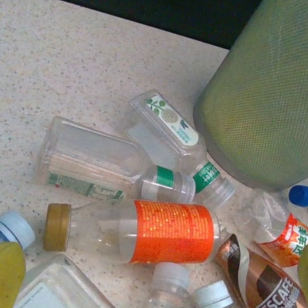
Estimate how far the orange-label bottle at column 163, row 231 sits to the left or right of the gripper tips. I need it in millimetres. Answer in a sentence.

The off-center distance of the orange-label bottle at column 163, row 231 from the gripper centerline is 3 millimeters right.

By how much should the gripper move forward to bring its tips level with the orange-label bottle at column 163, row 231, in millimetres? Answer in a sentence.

The fingertips would draw even with the orange-label bottle at column 163, row 231 after a forward move of 119 millimeters.

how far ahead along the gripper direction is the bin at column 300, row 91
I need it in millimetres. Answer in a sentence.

Moving straight along its axis, the tool tip reaches the level of the bin at column 300, row 91 after 227 millimeters.

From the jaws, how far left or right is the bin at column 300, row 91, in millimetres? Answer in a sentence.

Measured sideways from the fingers, the position of the bin at column 300, row 91 is 146 millimeters right.

